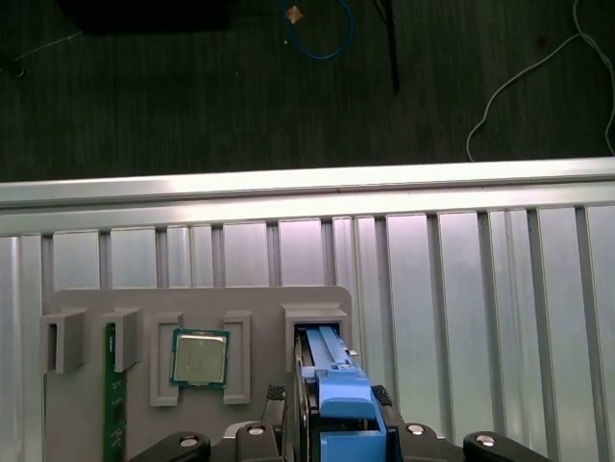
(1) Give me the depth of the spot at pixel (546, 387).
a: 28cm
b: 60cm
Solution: a
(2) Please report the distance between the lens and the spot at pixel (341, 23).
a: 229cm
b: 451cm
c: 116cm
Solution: c
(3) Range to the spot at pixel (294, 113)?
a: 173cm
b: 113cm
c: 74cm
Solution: b
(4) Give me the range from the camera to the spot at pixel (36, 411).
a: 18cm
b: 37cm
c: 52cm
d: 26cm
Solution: d
